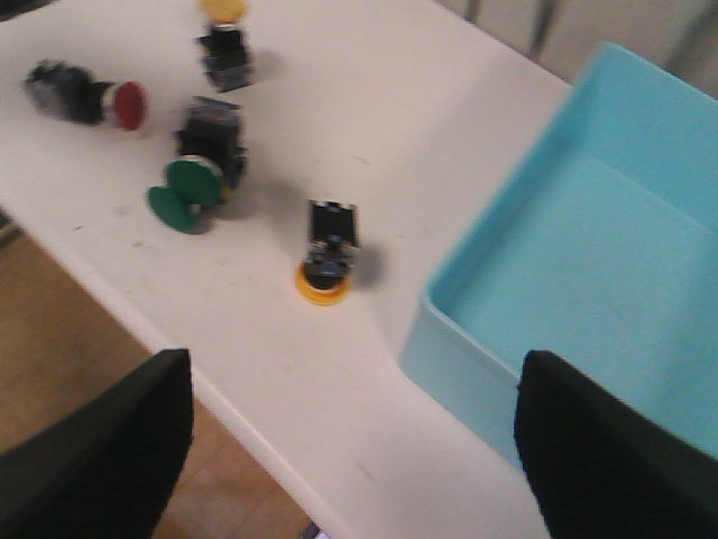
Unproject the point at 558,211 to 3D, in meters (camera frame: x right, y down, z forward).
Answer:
(0.172, -0.038, 0.471)

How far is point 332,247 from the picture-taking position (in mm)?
332

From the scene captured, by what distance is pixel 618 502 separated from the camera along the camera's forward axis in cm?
7.8

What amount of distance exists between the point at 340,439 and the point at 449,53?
0.398 m

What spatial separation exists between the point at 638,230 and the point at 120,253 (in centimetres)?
41.4

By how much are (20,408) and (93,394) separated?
0.119 m

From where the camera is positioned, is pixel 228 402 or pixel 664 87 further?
pixel 664 87

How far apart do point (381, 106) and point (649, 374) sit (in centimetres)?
30.9

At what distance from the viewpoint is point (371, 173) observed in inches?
18.21

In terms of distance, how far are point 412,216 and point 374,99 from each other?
0.431 ft

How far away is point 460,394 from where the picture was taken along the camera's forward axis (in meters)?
0.337

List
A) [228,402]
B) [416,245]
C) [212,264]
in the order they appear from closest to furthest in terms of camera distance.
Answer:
[228,402]
[212,264]
[416,245]

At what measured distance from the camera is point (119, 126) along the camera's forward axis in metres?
0.418

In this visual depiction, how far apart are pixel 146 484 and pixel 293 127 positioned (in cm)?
40.9

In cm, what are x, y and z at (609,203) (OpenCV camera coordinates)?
(22.2, -4.6, 48.6)

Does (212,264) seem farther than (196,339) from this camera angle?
Yes

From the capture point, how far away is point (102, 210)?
1.293 feet

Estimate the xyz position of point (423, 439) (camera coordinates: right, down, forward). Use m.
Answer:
(0.043, 0.117, 0.354)

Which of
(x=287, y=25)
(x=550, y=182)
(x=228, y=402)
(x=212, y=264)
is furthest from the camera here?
(x=287, y=25)

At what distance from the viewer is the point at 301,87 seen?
50.0 centimetres

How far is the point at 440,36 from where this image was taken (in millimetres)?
571

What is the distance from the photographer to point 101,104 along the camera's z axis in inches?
15.92
